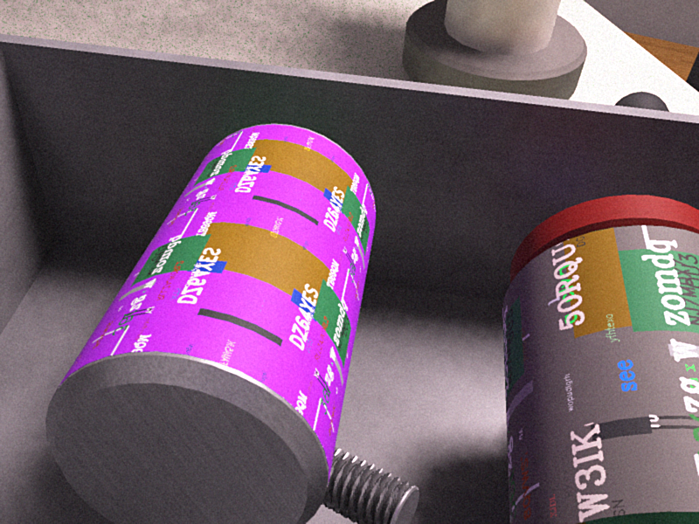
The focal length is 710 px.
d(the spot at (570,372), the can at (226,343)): 4.0 in
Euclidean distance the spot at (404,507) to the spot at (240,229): 4.2 in
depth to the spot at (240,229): 7.2 in
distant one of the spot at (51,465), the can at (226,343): The spot at (51,465)
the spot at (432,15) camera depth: 21.9 in
